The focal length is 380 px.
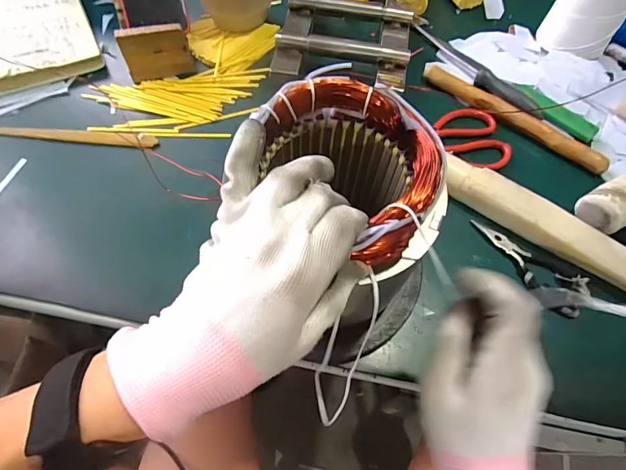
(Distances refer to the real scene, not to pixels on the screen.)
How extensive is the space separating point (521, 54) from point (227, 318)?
1.868 feet

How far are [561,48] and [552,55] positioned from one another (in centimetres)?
4.3

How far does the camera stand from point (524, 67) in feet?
1.73

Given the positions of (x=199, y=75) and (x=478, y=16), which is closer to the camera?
(x=199, y=75)

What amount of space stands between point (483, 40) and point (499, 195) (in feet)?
0.97

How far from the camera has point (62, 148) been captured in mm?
443

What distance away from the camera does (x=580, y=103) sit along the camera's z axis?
505 mm

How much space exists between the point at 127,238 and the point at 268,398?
67.6cm

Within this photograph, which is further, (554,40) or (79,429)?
(554,40)

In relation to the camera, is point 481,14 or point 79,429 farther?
point 481,14

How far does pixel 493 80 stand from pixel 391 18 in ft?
0.54

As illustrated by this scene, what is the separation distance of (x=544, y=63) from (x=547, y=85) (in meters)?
0.04

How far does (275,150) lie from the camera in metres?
0.29

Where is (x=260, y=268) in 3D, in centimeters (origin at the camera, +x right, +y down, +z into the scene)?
(-2.5, 1.6, 18.4)

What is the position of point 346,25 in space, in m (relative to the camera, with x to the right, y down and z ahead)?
(0.050, -0.318, 0.582)

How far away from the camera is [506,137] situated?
0.49 meters

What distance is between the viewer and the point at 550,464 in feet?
3.11

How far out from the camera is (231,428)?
1.678ft

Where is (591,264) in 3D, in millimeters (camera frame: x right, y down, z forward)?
(281, 29, 393)

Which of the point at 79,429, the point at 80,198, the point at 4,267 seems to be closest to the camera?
the point at 79,429

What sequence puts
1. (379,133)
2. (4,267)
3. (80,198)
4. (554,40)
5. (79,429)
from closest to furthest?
(79,429)
(379,133)
(4,267)
(80,198)
(554,40)

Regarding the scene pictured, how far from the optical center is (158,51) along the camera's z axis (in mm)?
475

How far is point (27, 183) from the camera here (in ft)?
1.40
